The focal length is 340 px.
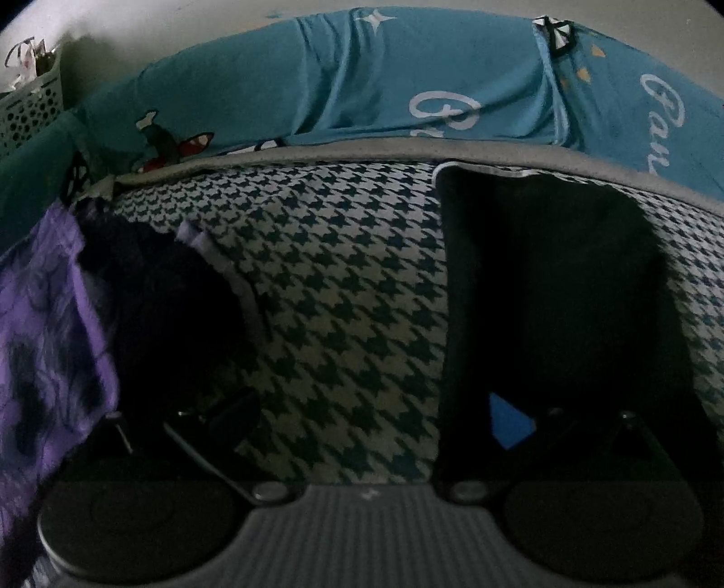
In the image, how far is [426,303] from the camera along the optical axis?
0.202 metres

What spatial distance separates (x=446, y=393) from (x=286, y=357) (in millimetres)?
95

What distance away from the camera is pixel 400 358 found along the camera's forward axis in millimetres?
182

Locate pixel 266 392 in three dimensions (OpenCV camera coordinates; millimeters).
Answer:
(-57, 45, 173)

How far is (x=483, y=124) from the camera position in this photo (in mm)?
310

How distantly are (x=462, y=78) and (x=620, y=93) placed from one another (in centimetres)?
19.3

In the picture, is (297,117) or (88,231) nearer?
(88,231)

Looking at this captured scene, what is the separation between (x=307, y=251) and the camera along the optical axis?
0.242 metres

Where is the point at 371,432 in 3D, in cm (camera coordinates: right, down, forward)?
(0.0, 6.0, 15.6)

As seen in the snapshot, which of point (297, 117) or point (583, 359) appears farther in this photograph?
point (297, 117)

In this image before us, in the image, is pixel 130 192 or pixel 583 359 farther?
pixel 130 192

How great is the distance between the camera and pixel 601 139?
0.281 meters

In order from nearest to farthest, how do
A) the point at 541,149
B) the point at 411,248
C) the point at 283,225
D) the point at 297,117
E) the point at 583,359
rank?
the point at 583,359 → the point at 411,248 → the point at 283,225 → the point at 541,149 → the point at 297,117

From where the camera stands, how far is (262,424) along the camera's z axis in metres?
0.161

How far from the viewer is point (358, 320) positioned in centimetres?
19.9

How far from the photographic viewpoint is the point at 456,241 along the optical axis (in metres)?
0.180

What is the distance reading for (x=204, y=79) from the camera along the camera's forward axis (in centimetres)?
31.2

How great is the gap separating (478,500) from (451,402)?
75 millimetres

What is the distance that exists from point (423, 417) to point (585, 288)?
0.115 m

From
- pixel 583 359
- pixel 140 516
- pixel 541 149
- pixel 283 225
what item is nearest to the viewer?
pixel 140 516

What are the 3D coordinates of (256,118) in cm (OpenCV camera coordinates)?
(-13.6, -22.8, 34.0)

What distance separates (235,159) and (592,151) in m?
0.411
